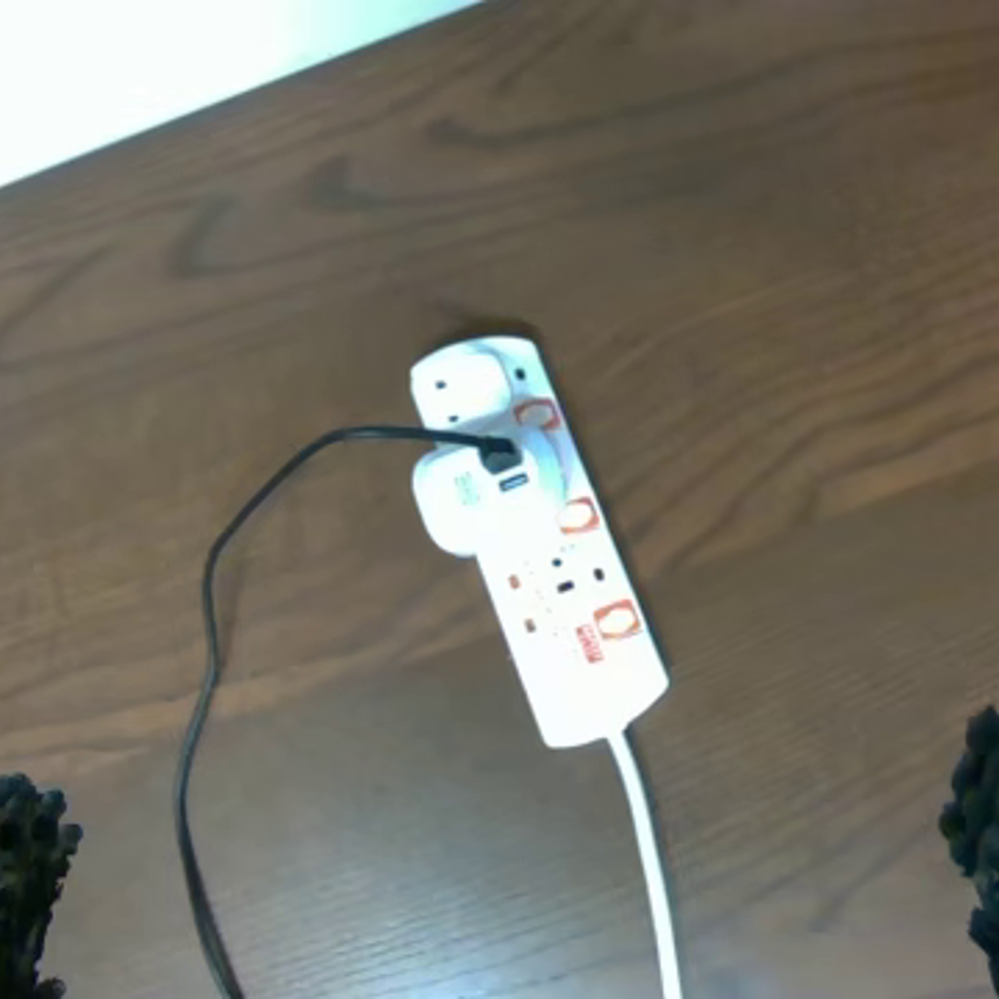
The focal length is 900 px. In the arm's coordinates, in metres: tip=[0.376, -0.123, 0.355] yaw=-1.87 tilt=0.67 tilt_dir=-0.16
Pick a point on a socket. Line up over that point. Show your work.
Socket: at (548, 559)
Spot straight below the gripper: (552, 738)
Error right in the picture ≈ -0.001 m
Error up in the picture ≈ 0.084 m
Picture right, in the arm's axes = (cos(yaw), sin(yaw)) = (cos(-1.87), sin(-1.87)) = (-0.295, -0.956)
Picture up, in the arm's axes = (-sin(yaw), cos(yaw)) = (0.956, -0.295)
Move = error right × picture right + error up × picture up = -0.001 × (-0.295, -0.956) + 0.084 × (0.956, -0.295) = (0.081, -0.024) m
Goal = tip + move = (0.376, -0.123) + (0.081, -0.024) = (0.457, -0.147) m
Distance to move = √(0.081² + (-0.024)²) = 0.084 m
Lined up already (within 0.02 m)? 0.084 ≥ 0.02, so no
